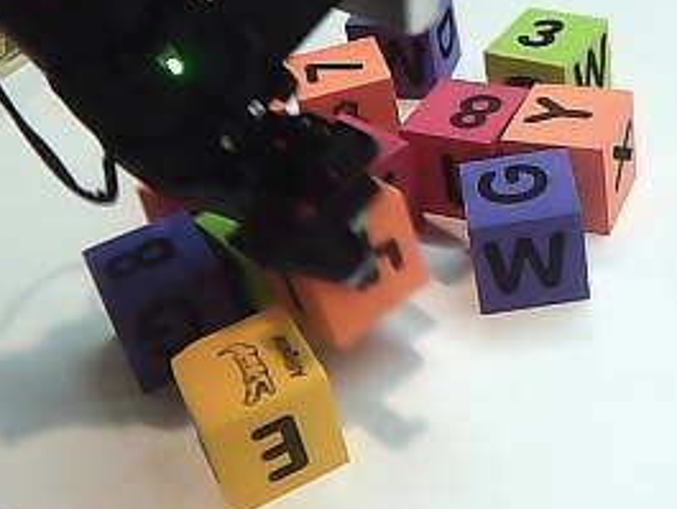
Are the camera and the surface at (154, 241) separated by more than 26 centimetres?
Yes.
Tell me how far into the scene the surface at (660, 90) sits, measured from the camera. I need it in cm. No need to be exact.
64
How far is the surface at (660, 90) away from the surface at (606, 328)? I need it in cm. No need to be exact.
20
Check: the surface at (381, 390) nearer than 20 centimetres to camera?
No.
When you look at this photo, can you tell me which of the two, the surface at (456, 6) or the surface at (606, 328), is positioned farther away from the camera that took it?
surface at (456, 6)
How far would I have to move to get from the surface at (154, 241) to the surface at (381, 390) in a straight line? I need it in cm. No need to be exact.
12
